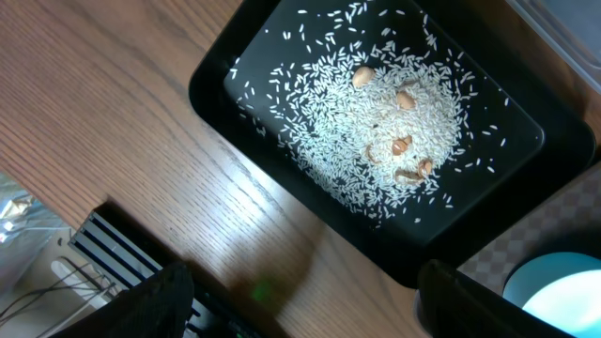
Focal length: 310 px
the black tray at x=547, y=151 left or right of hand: right
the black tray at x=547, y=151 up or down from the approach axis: down
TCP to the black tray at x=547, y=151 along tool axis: 16.4 centimetres
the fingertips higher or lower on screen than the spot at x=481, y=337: higher
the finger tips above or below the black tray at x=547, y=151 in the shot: below
